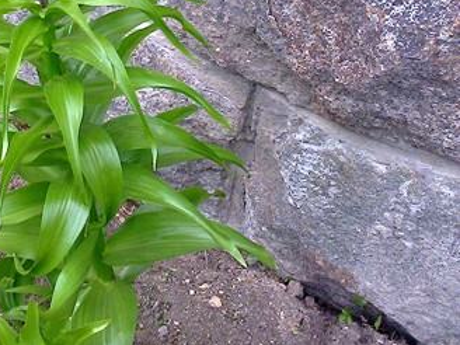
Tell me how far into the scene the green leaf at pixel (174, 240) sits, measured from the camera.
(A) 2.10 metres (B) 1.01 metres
(B) 1.01 metres
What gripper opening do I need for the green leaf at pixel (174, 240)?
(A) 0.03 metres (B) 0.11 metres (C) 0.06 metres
(A) 0.03 metres
